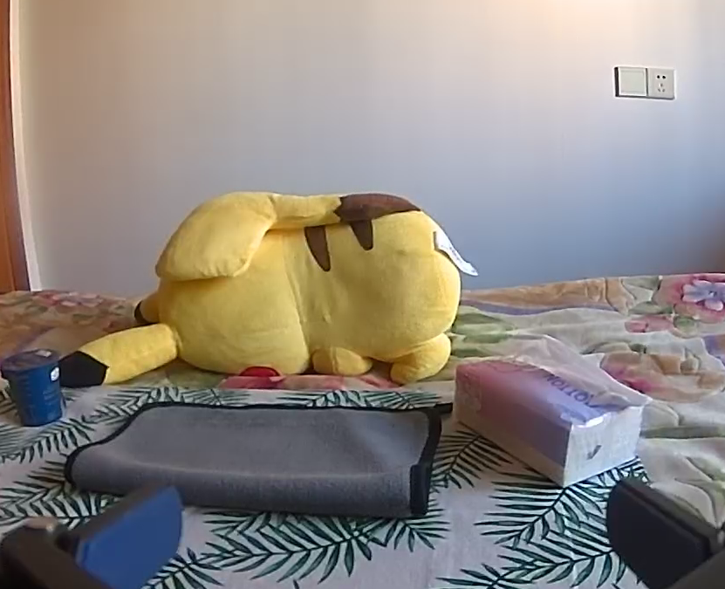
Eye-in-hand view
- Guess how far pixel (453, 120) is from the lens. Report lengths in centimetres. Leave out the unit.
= 169.7
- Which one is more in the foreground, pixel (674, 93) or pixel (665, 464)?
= pixel (665, 464)
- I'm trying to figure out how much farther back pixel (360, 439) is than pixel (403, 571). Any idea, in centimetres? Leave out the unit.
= 15.7
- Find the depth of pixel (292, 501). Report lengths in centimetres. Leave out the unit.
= 44.9
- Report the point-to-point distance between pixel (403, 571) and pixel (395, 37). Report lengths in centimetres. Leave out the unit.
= 155.6
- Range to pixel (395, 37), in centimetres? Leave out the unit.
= 166.6
